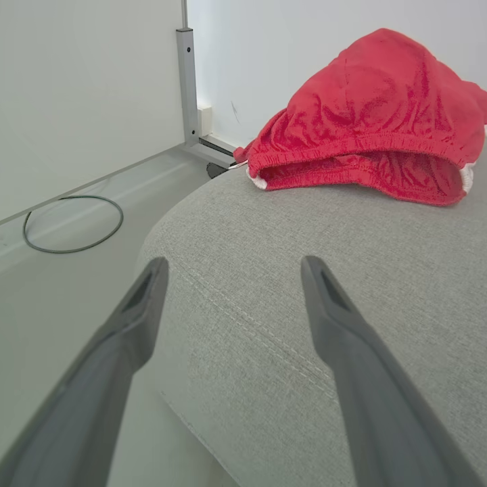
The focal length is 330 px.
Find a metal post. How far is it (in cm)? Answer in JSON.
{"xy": [184, 32], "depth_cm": 78.2}
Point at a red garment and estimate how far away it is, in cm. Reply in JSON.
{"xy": [379, 124], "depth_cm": 28.9}
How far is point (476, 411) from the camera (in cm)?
17.9
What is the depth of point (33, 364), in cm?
51.5
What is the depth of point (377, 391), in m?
0.065
